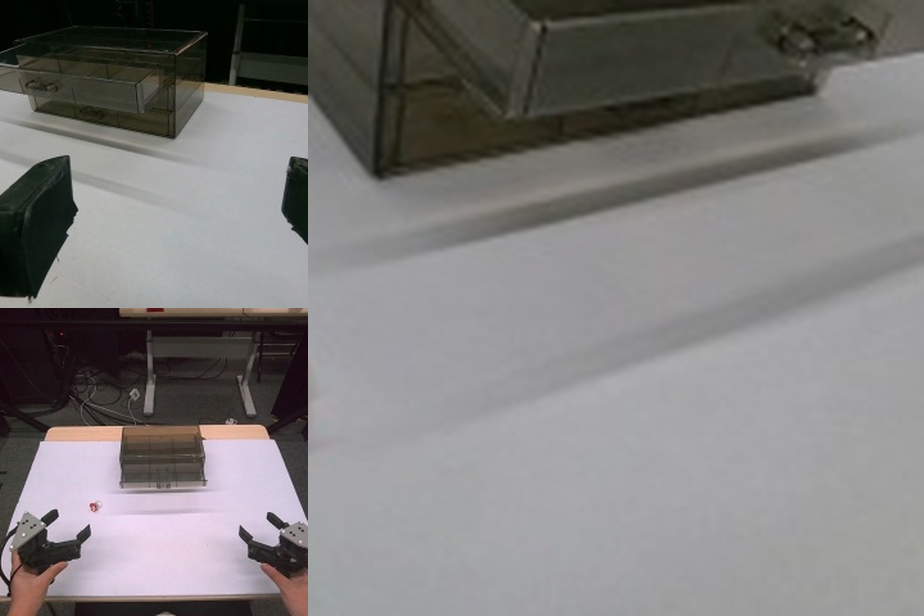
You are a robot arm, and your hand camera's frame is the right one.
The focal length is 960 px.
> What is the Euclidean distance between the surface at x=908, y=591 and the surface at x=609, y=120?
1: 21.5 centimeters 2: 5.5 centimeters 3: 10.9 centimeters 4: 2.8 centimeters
1
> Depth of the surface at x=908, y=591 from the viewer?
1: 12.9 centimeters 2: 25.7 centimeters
2
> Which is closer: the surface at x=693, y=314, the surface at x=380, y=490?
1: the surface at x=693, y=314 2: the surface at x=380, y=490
2
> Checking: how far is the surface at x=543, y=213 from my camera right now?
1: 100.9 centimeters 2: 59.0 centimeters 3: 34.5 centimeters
3
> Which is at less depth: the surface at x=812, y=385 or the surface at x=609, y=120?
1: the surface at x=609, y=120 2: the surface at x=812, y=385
2
